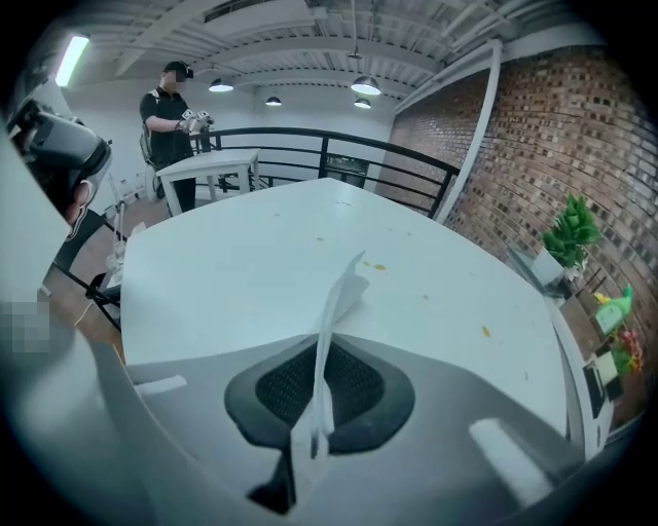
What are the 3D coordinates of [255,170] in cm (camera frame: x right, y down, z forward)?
(-70.3, -83.0, 134.0)

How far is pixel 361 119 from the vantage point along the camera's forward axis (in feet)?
13.246

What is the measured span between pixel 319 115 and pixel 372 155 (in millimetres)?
2264

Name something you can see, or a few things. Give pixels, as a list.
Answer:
- tissue (340,298)
- person (170,114)

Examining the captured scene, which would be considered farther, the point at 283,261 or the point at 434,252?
the point at 434,252

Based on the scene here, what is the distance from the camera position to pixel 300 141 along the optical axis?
3.778 m

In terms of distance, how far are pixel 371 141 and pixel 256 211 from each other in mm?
1519

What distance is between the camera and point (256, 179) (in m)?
1.406

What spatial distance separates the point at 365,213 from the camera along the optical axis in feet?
1.060

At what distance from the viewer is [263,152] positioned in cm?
355.9

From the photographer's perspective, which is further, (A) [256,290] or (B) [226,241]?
(B) [226,241]

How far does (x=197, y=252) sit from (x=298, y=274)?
0.144 meters

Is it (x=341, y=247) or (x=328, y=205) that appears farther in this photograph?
(x=328, y=205)

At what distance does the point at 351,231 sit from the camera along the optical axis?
25.6 centimetres

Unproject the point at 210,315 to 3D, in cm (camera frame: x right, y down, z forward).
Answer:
(-10.8, 5.7, 11.8)

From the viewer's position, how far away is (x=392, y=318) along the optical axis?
0.142 meters

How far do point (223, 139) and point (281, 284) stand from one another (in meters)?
5.349

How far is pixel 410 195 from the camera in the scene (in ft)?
8.685
